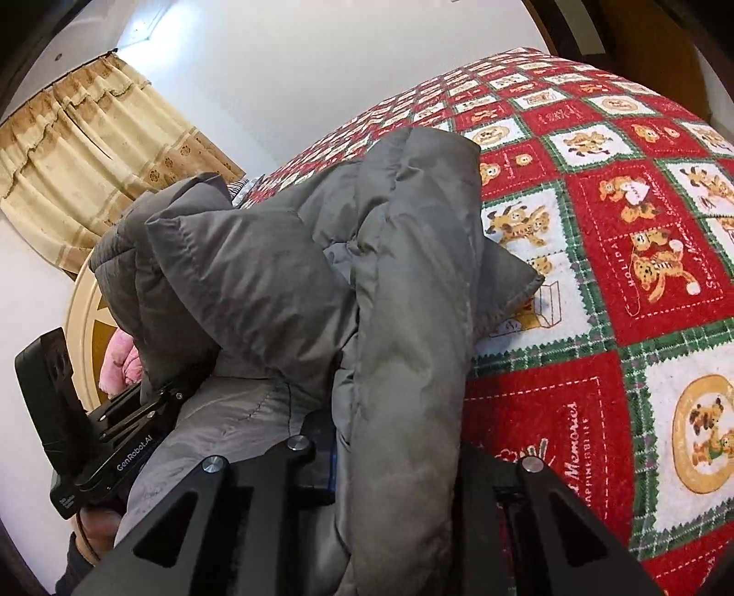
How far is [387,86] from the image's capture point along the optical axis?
1.362m

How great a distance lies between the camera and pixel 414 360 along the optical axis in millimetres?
83

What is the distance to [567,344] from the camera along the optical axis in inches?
4.54

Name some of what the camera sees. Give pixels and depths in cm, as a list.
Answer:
- bed [597, 257]: 12.4 cm

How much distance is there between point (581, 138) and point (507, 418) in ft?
0.890

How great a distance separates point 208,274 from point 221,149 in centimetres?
229.5

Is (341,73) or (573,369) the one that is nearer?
(573,369)

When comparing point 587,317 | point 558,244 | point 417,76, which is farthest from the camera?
point 417,76

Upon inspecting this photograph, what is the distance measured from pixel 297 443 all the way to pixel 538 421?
0.103 metres

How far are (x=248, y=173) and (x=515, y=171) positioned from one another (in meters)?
2.232

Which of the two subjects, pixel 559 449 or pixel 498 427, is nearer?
pixel 559 449

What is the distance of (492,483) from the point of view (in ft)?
0.205

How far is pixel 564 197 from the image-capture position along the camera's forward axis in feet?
0.521

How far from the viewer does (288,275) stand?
0.387ft

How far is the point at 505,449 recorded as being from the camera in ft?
0.354

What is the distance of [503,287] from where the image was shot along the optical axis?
13.0 cm

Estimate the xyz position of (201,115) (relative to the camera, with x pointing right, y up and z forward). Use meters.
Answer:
(-1.259, 1.491, 1.422)

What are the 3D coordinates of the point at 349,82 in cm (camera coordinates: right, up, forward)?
(-13.2, 148.8, 134.6)
